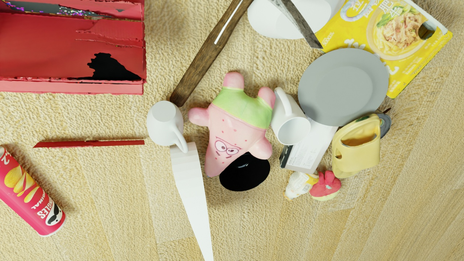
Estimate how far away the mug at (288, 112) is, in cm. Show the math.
Opposite edges: (274, 89), (305, 136)
Real span ≈ 11.9 cm
Span in pixels = √((305 - 274)² + (136 - 89)²) = 56 px
Focal length ≈ 330 px
Distance = focal length · real span / span in pixels = 330 · 11.9 / 56 = 70.1 cm
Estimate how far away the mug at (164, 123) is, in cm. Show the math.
Opposite edges: (166, 100), (166, 146)
Real span ≈ 8.6 cm
Span in pixels = 146 - 100 = 46 px
Distance = focal length · real span / span in pixels = 330 · 8.6 / 46 = 61.7 cm
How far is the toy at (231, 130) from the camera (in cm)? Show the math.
Opposite edges: (227, 72), (227, 167)
Real span ≈ 19.6 cm
Span in pixels = 167 - 72 = 95 px
Distance = focal length · real span / span in pixels = 330 · 19.6 / 95 = 68.1 cm
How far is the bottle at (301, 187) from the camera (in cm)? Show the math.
Opposite edges: (283, 193), (318, 176)
Real span ≈ 10.3 cm
Span in pixels = √((318 - 283)² + (193 - 176)²) = 39 px
Distance = focal length · real span / span in pixels = 330 · 10.3 / 39 = 87.2 cm
